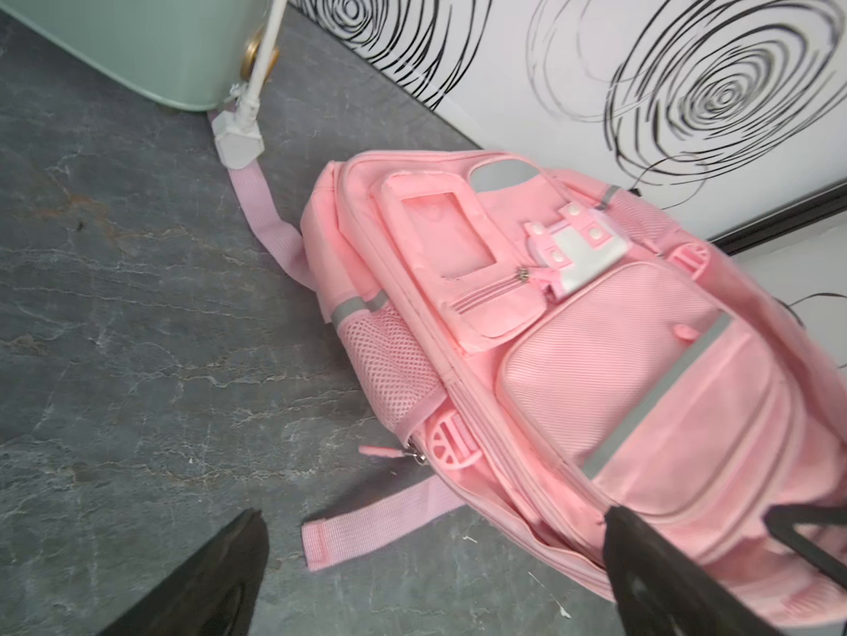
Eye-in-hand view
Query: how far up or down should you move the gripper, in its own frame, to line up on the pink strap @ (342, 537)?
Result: 5.6 inches down
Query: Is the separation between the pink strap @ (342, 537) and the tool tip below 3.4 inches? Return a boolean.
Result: False
